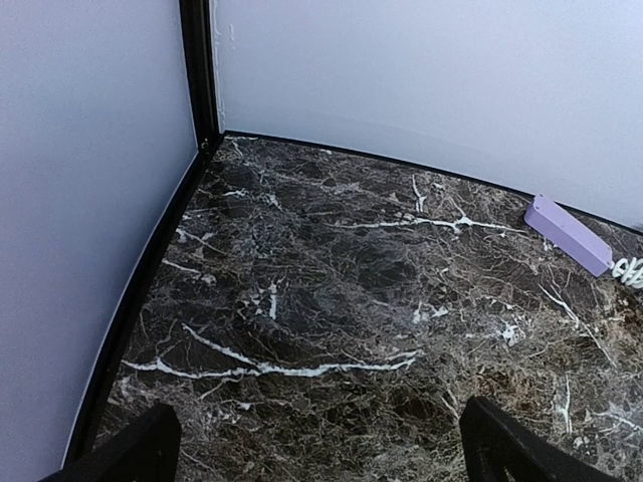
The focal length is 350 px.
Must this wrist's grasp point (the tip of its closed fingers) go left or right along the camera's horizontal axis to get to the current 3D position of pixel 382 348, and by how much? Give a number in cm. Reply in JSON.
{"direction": "right", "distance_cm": 6.5}

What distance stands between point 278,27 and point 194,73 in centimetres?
13.4

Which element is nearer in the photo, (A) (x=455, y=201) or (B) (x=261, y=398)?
(B) (x=261, y=398)

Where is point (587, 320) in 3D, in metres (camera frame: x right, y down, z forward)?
(0.368, 0.105, 0.352)

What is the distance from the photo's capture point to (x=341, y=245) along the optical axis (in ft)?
1.268

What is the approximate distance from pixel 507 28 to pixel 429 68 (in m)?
0.119

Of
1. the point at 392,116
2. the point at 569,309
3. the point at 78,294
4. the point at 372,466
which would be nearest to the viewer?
the point at 372,466

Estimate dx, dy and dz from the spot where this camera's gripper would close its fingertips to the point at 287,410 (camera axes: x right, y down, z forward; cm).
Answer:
(-2.4, 9.2, 18.4)

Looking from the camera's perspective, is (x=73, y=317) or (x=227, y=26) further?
(x=227, y=26)

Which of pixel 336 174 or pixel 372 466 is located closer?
pixel 372 466

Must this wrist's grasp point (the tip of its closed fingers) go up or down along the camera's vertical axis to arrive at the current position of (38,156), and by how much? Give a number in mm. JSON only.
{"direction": "up", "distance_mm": 119}

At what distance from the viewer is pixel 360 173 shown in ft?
1.516

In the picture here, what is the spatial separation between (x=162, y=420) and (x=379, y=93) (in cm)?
45.4

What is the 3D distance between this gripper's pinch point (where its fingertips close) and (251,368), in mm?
221

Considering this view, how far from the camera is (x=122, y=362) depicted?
282 millimetres

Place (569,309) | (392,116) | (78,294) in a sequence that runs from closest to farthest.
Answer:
(78,294)
(569,309)
(392,116)

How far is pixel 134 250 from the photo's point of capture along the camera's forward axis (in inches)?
14.44

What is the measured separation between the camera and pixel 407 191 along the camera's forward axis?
0.449m

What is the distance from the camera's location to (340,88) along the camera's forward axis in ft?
1.442

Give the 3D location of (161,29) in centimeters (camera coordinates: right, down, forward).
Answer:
(-17.5, -24.5, 31.9)

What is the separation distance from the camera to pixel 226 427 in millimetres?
262

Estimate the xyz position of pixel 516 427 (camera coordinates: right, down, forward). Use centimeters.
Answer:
(5.2, 4.7, 6.8)

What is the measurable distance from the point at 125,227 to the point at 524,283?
482mm

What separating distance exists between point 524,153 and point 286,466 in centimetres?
52.1

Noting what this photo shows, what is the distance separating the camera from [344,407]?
283mm

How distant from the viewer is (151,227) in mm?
400

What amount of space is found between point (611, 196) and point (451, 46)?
0.420m
